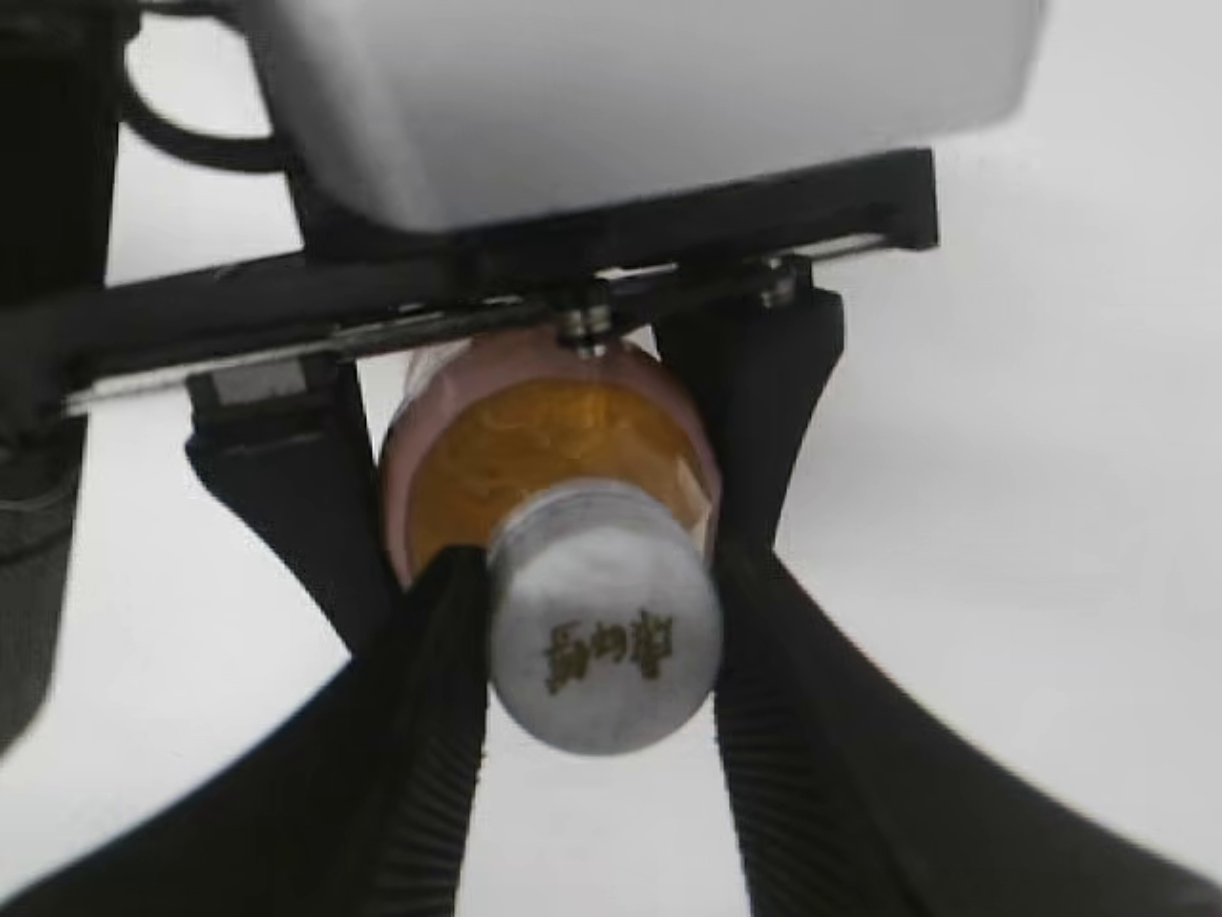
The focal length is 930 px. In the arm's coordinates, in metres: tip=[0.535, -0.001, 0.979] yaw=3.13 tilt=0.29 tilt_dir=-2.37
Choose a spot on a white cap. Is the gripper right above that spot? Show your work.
White cap: pixel (602, 640)
Spot straight below the gripper: (606, 620)
Gap right in the picture ≈ -0.003 m
Gap up in the picture ≈ 0.004 m
Picture right, in the arm's axes = (cos(yaw), sin(yaw)) = (cos(3.13), sin(3.13)) = (-1.000, 0.012)
Picture up, in the arm's axes = (-sin(yaw), cos(yaw)) = (-0.012, -1.000)
Move = gap right × picture right + gap up × picture up = -0.003 × (-1.000, 0.012) + 0.004 × (-0.012, -1.000) = (0.003, -0.004) m
Goal = tip + move = (0.535, -0.001) + (0.003, -0.004) = (0.538, -0.005) m
Length of the move = √(0.003² + (-0.004)²) = 0.005 m
Lined up (within 0.02 m)? 0.005 < 0.02, so yes
